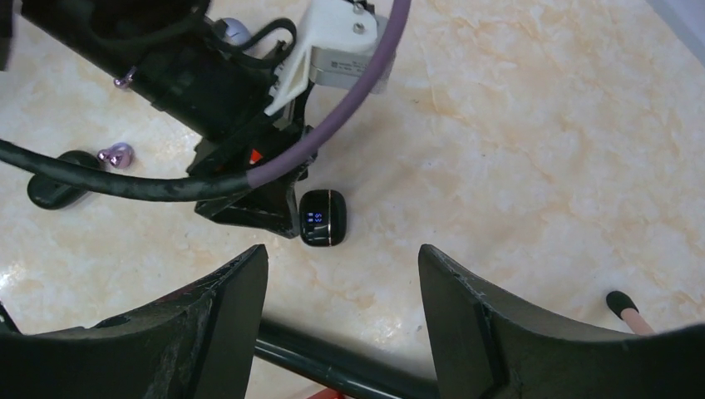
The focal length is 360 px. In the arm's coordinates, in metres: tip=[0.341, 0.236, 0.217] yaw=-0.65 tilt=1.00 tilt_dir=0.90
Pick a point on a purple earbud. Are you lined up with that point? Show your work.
Purple earbud: at (115, 155)
Going straight down, the gripper lands at: (339, 249)
Gap right in the image: about -0.215 m
Gap up in the image: about 0.088 m
Image right, in the arm's axes = (cos(yaw), sin(yaw)) = (cos(-0.65), sin(-0.65)) = (0.796, -0.605)
Image up, in the arm's axes = (-sin(yaw), cos(yaw)) = (0.605, 0.796)
Move = gap right * image right + gap up * image up = -0.215 * (0.796, -0.605) + 0.088 * (0.605, 0.796) = (-0.118, 0.200) m
New position = tip + move = (0.341, 0.236) + (-0.118, 0.200) = (0.223, 0.436) m
Length of the move = sqrt((-0.118)^2 + 0.200^2) = 0.232 m
Lined up (within 0.02 m)? 0.232 >= 0.02, so no
